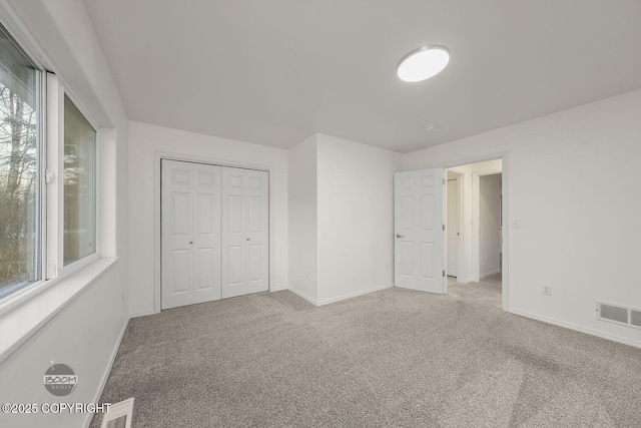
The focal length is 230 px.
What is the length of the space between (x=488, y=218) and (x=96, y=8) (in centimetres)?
608

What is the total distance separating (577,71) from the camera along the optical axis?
6.31ft

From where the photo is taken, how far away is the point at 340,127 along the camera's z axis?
10.3 ft

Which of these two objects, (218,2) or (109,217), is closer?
(218,2)

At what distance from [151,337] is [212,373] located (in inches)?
40.6

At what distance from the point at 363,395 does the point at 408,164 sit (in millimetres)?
3753

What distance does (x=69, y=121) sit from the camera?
1.56m

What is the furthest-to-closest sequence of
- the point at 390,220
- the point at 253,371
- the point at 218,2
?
1. the point at 390,220
2. the point at 253,371
3. the point at 218,2

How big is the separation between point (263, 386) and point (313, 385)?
36 cm

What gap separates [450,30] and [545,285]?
296cm

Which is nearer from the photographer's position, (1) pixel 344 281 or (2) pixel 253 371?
(2) pixel 253 371

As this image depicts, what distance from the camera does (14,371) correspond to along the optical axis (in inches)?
30.4

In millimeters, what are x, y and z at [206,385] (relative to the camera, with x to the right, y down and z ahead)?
(-820, 1235, 1685)

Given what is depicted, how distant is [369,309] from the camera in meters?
3.08

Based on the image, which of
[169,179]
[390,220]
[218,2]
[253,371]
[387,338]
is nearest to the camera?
[218,2]

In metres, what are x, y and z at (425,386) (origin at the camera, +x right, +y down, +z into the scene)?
(0.75, 1.23, 1.67)

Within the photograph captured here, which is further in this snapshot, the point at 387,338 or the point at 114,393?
the point at 387,338

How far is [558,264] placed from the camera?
8.68 ft

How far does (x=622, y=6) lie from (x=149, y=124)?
14.0ft

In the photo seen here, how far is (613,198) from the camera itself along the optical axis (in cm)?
232

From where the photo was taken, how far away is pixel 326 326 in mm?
2605

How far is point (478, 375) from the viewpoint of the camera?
1779 millimetres

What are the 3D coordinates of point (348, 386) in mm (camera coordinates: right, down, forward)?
(197, 1231, 1669)
